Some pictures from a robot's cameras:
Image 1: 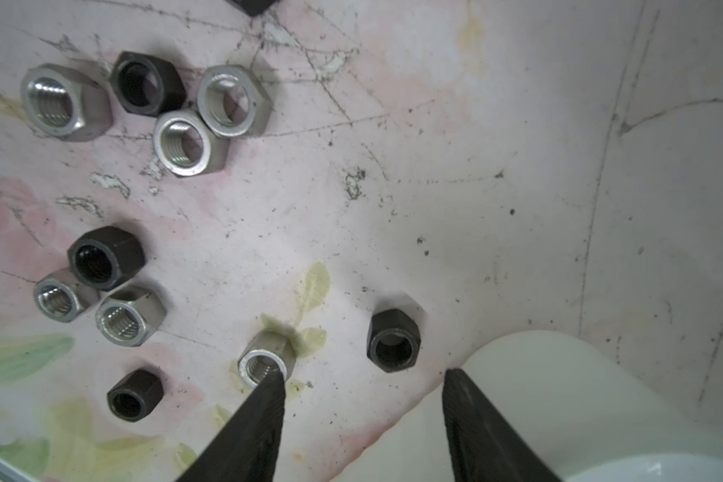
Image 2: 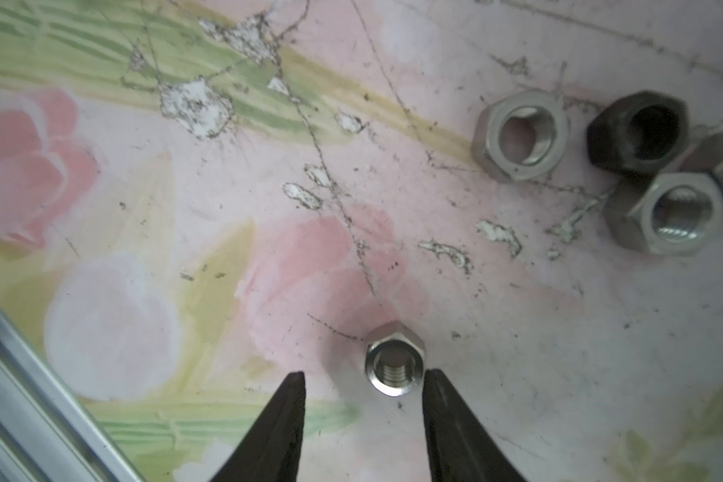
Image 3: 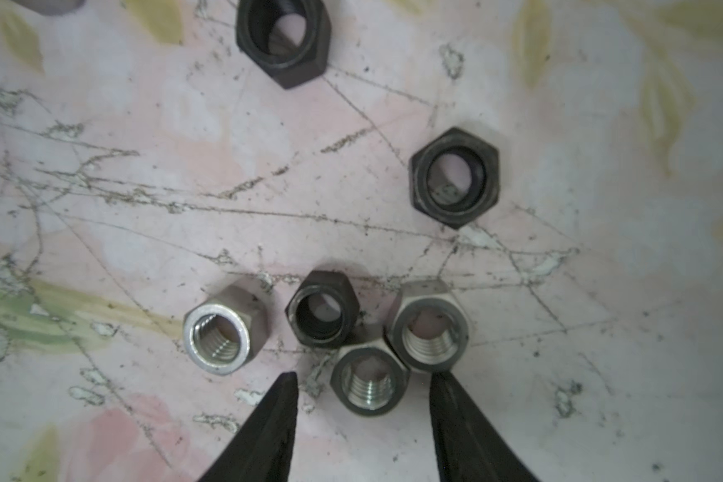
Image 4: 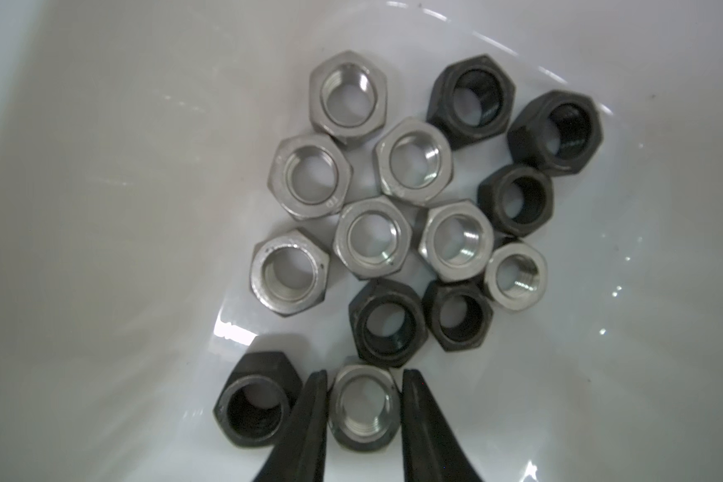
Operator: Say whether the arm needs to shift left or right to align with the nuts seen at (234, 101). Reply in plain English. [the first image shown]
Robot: Pretty sure it's left.
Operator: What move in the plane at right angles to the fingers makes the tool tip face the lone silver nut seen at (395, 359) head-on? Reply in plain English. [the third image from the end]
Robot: 12 millimetres to the right and 1 millimetre up should do it.
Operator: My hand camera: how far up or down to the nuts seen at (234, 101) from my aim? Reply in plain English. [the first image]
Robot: Moving 80 millimetres up aligns it.
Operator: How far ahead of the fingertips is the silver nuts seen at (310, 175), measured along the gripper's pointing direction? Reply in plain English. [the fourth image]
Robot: Around 34 millimetres forward.
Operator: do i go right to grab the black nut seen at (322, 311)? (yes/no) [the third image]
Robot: no
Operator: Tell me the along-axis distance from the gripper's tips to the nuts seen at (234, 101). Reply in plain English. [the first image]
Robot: 62 millimetres from the fingertips.
